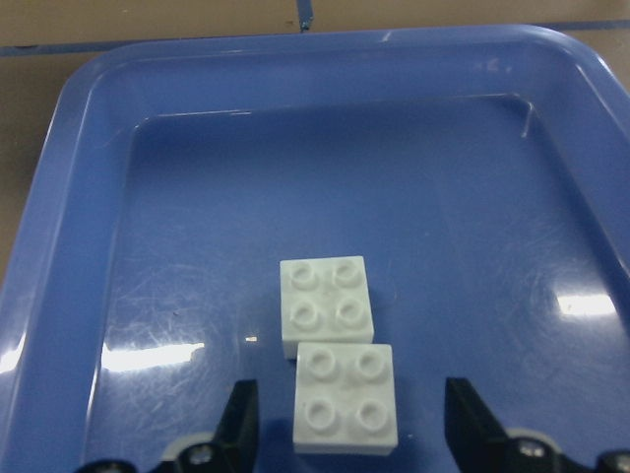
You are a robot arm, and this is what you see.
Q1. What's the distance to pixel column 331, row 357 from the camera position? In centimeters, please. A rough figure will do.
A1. Close to 15 cm.

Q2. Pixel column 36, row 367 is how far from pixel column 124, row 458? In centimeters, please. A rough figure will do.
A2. 4 cm or so.

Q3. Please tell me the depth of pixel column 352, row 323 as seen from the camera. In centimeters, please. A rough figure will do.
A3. Roughly 16 cm.

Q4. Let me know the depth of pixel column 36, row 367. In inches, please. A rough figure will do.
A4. Roughly 6 in.

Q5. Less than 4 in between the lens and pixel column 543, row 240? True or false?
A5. False.

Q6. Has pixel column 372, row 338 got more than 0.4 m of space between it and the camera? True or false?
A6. False.

